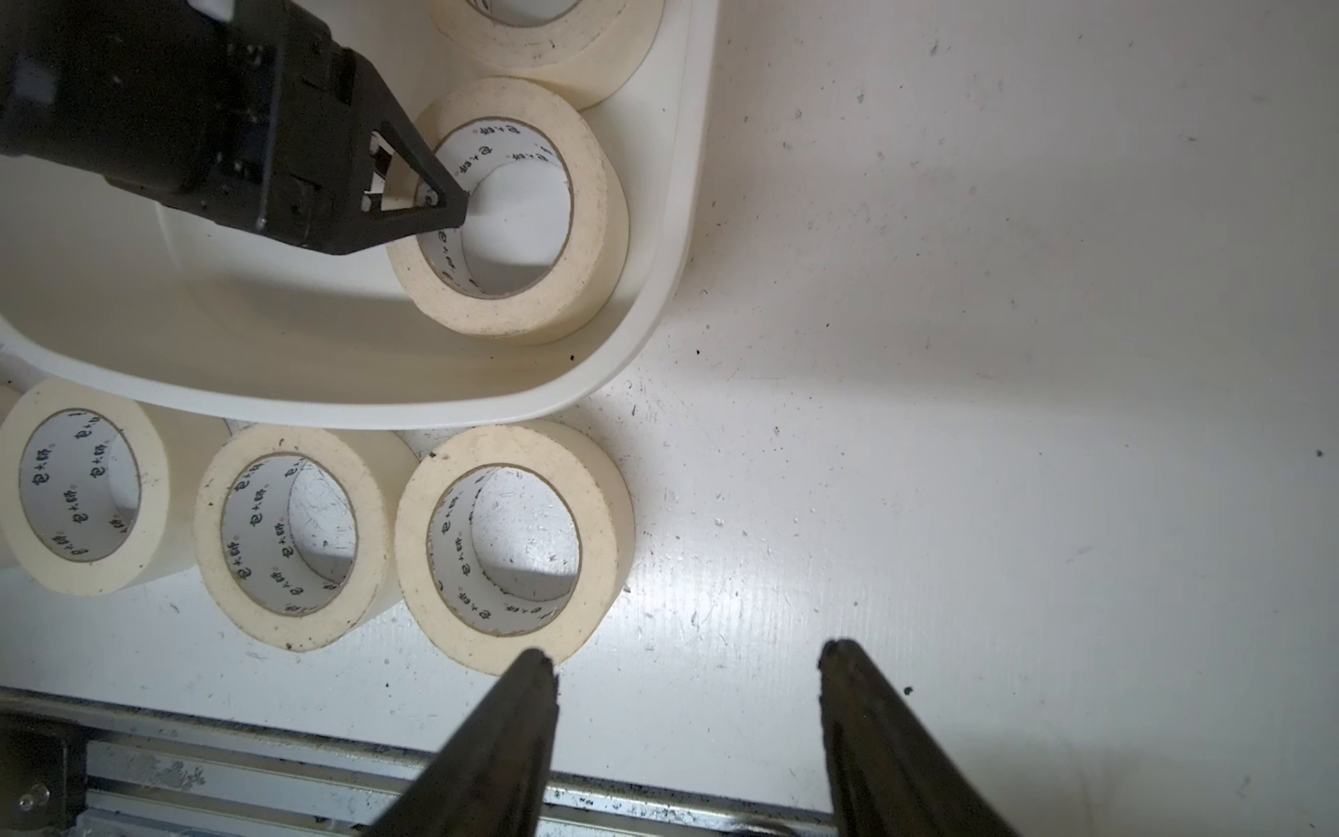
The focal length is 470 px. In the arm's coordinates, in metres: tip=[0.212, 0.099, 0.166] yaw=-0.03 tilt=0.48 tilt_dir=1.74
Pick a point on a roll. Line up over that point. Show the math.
Roll: at (476, 620)
Where the gripper would land: (708, 515)
Error right in the picture ≈ -0.116 m
Error up in the picture ≈ -0.048 m
Picture right, in the arm's axes = (cos(yaw), sin(yaw)) = (cos(-0.03), sin(-0.03)) = (1.000, -0.030)
Picture up, in the arm's axes = (-sin(yaw), cos(yaw)) = (0.030, 1.000)
Move = error right × picture right + error up × picture up = -0.116 × (1.000, -0.030) + (-0.048) × (0.030, 1.000) = (-0.117, -0.045) m
Goal = tip + move = (0.212, 0.099) + (-0.117, -0.045) = (0.095, 0.054) m
Distance to move = √((-0.117)² + (-0.045)²) = 0.125 m
Lined up to begin with (within 0.02 m)? 0.125 ≥ 0.02, so no
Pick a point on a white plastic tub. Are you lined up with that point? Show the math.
White plastic tub: at (188, 315)
Where the gripper would land: (708, 515)
Error right in the picture ≈ -0.302 m
Error up in the picture ≈ 0.101 m
Picture right, in the arm's axes = (cos(yaw), sin(yaw)) = (cos(-0.03), sin(-0.03)) = (1.000, -0.030)
Picture up, in the arm's axes = (-sin(yaw), cos(yaw)) = (0.030, 1.000)
Move = error right × picture right + error up × picture up = -0.302 × (1.000, -0.030) + 0.101 × (0.030, 1.000) = (-0.299, 0.110) m
Goal = tip + move = (0.212, 0.099) + (-0.299, 0.110) = (-0.087, 0.209) m
Distance to move = √((-0.299)² + 0.110²) = 0.319 m
Lined up (within 0.02 m)? 0.319 ≥ 0.02, so no
